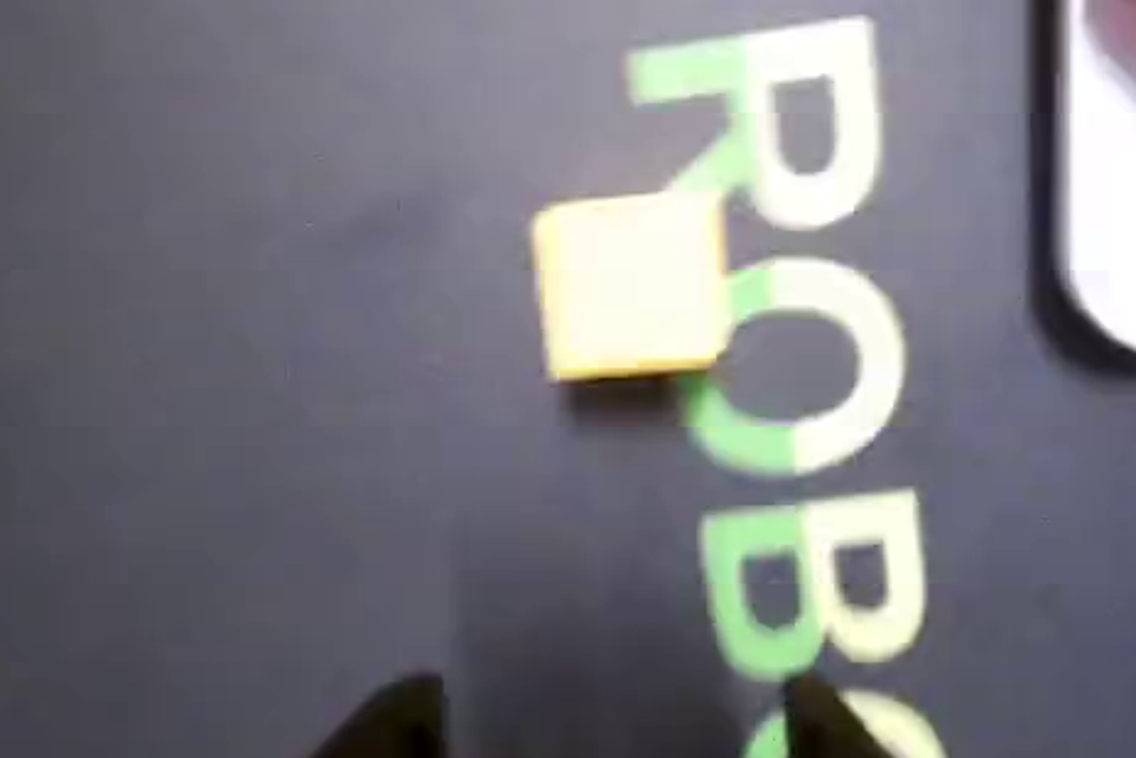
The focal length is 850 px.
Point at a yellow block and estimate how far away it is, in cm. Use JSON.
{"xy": [631, 268], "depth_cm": 12.2}
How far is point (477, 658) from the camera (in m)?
0.153
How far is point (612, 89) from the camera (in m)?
0.138
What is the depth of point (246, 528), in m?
0.150
